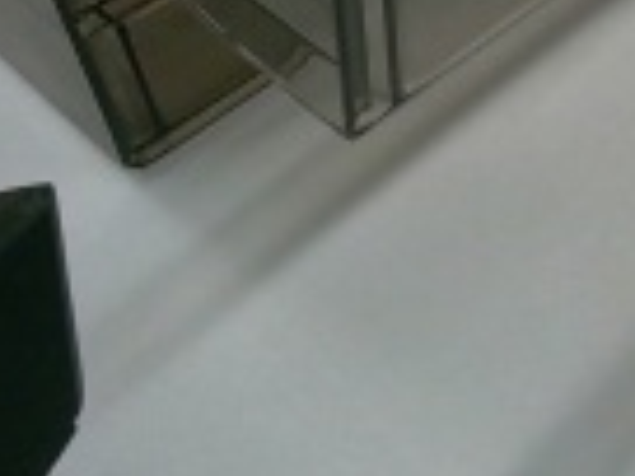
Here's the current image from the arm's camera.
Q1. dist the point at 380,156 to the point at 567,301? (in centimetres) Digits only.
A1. 4.9

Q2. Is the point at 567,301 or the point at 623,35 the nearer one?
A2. point at 567,301

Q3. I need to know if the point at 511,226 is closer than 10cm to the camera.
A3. No

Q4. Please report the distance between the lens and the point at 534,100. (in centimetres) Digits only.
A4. 20.5

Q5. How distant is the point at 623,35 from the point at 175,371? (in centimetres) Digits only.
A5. 11.7

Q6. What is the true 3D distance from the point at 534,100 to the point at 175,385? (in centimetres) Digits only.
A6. 9.0

